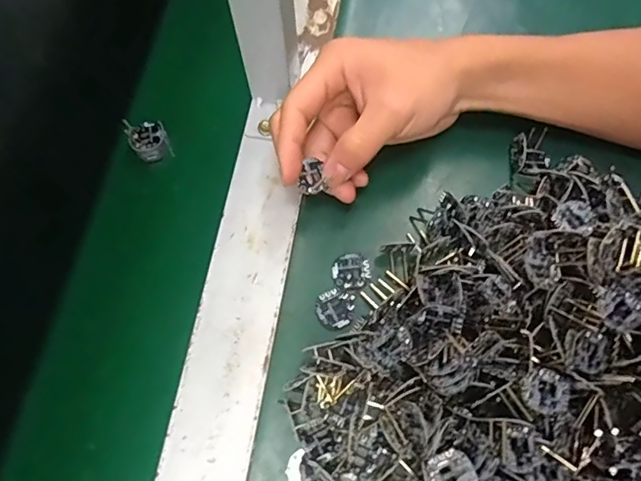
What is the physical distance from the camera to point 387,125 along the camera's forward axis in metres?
0.279

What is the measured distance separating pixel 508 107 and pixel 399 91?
0.082 m

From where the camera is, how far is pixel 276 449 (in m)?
0.281

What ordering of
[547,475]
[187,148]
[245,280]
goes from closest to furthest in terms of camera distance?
[547,475] → [245,280] → [187,148]

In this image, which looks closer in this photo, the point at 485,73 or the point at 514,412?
the point at 514,412

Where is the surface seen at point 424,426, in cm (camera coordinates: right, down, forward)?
(5.4, 9.6, 25.7)

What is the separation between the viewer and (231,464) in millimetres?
275

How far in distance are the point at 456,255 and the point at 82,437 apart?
0.817ft

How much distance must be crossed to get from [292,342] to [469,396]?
105 mm

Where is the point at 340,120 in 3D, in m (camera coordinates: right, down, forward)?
(0.012, -0.077, 0.320)

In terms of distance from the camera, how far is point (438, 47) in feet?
0.974

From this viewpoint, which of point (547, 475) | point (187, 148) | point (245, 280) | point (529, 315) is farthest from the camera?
point (187, 148)

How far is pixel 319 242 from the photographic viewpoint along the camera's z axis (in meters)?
0.320

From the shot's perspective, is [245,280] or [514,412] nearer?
[514,412]

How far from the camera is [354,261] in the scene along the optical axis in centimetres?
31.5

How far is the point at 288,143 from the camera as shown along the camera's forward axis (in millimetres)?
284

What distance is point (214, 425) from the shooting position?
0.927 ft

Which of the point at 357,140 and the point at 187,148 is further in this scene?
the point at 187,148

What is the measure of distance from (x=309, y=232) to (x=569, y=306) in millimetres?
157

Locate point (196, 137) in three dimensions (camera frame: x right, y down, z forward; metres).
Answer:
(-0.089, -0.075, 0.361)

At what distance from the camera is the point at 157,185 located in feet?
1.153

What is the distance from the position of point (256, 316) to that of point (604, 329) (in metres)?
0.197

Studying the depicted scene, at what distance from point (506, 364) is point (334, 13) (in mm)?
286
